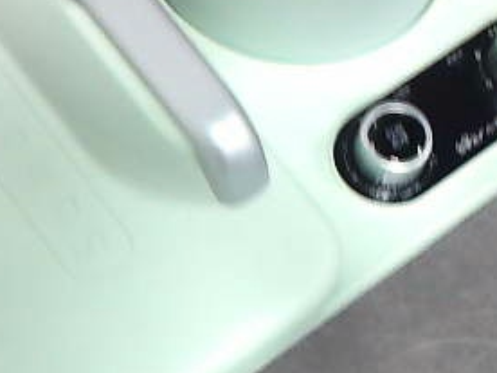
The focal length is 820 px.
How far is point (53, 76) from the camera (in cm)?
33.1
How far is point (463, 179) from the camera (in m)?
0.378
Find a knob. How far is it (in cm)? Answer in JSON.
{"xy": [395, 134], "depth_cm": 35.8}
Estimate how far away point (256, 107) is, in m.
0.375
